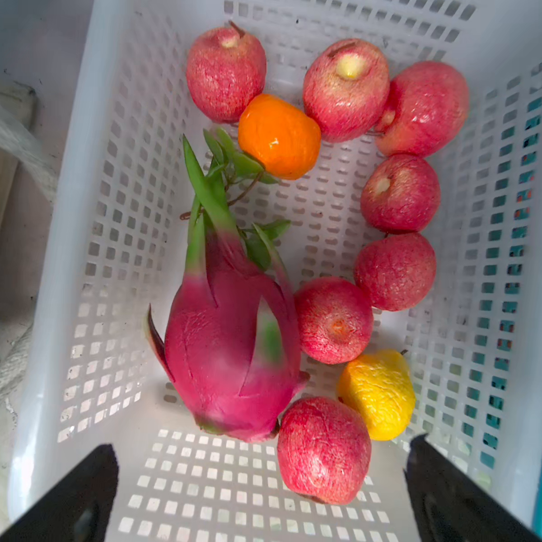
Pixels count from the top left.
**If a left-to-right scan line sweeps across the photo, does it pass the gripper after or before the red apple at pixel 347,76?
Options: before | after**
before

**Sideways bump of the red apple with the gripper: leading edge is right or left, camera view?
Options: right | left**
right

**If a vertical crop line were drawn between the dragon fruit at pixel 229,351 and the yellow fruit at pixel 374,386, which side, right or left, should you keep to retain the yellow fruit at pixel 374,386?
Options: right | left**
right

